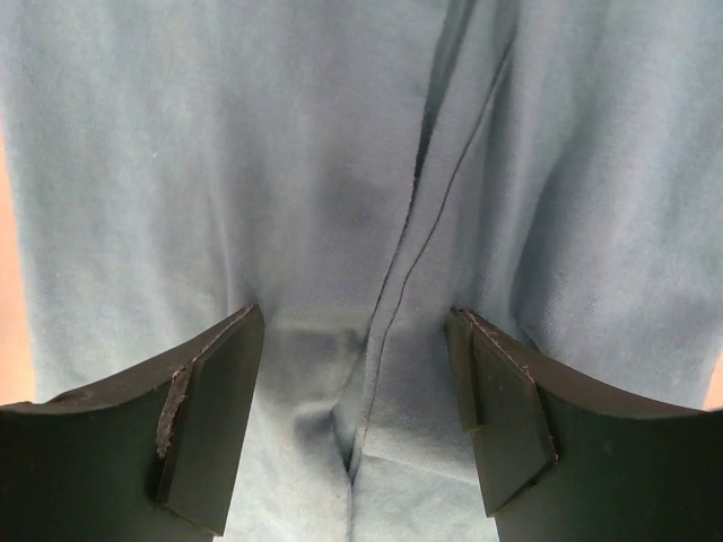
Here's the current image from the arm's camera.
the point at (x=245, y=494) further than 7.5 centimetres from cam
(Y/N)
Y
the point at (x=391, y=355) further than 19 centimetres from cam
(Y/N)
N
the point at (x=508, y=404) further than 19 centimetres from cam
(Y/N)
N
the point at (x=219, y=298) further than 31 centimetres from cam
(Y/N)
N
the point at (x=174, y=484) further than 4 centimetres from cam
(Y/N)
Y
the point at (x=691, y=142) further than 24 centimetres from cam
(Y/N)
N
